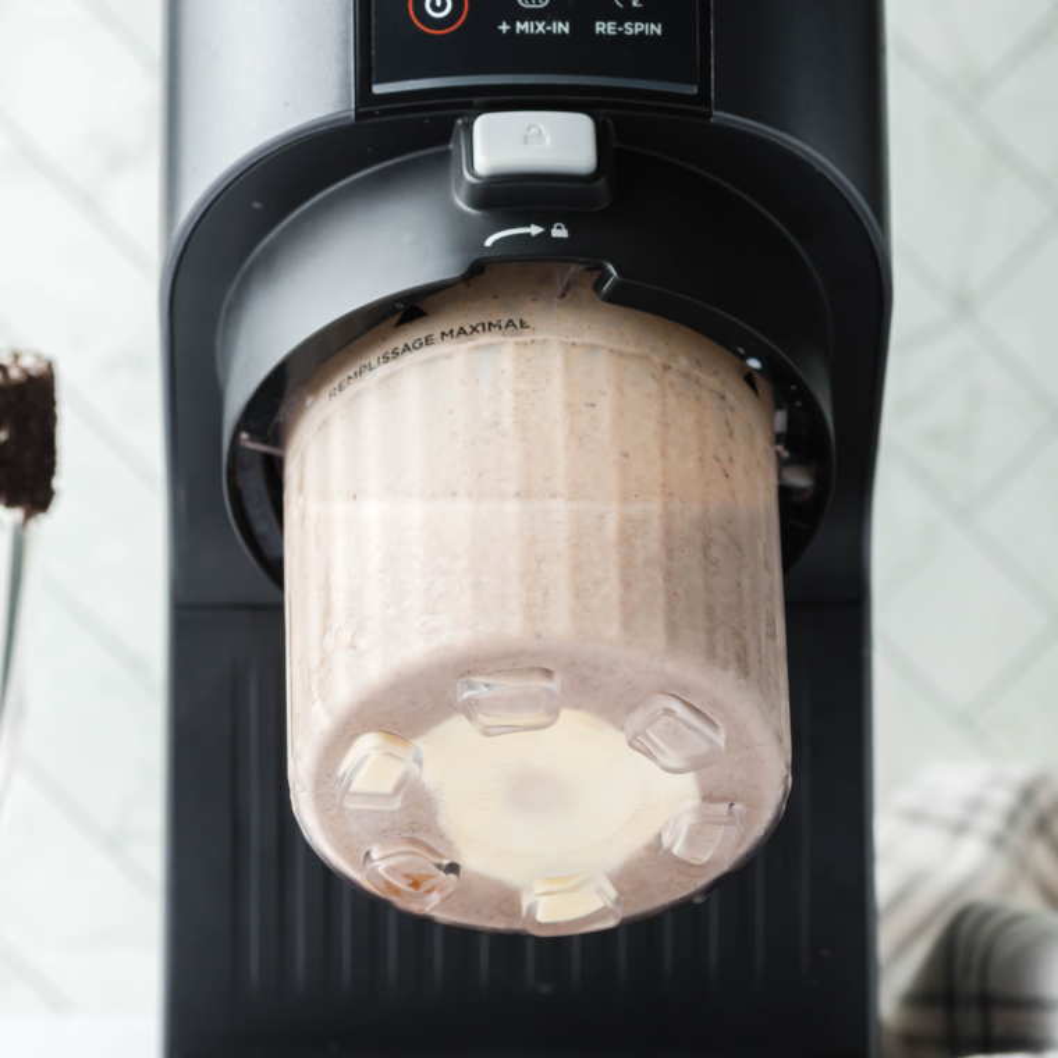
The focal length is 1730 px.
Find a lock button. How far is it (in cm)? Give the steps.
Position in the image: (535, 144)
Edges: (474, 144), (597, 146)
Span in pixels = √((597 − 474)² + (146 − 144)²) = 123 px
Real span ≈ 2.5 cm
Depth = focal length × real span ÷ span in pixels = 1730 × 2.5 ÷ 123 = 35.2 cm
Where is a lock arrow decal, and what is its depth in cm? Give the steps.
Position in the image: (514, 231)
Edges: (485, 241), (542, 229)
Span in pixels = √((542 − 485)² + (241 − 229)²) = 58 px
Real span ≈ 1.2 cm
Depth = focal length × real span ÷ span in pixels = 1730 × 1.2 ÷ 58 = 35.8 cm
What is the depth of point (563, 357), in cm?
35.6
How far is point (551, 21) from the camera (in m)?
0.353
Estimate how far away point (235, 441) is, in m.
0.387
